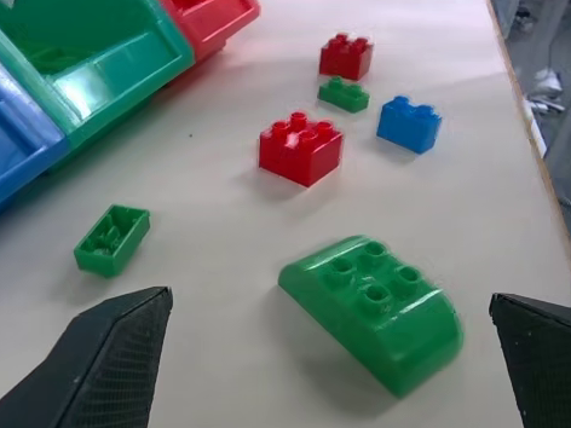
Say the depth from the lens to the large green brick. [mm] 149 mm.
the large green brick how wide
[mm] 36 mm.
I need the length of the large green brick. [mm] 58 mm.
